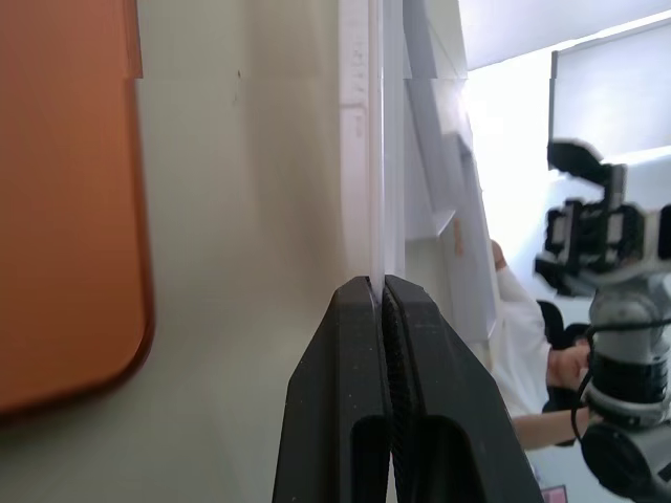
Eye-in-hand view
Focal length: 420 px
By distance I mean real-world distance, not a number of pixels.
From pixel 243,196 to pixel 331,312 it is 69 millimetres.
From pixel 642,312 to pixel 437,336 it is 358 millimetres.
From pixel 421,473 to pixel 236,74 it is 131 millimetres.
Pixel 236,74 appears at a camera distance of 140 millimetres.
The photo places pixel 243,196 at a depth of 134 millimetres.
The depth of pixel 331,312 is 79 millimetres.
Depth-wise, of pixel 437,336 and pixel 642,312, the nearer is pixel 437,336.
